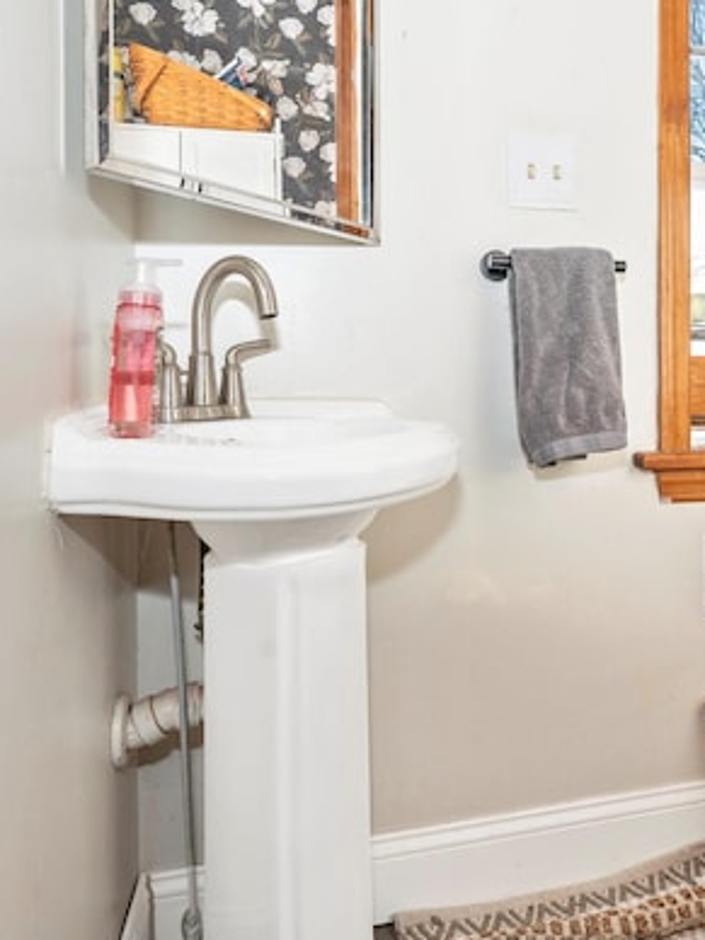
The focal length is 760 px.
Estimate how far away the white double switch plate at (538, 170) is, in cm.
144.6
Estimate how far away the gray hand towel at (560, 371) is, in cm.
136.2
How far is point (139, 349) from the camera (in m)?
0.868
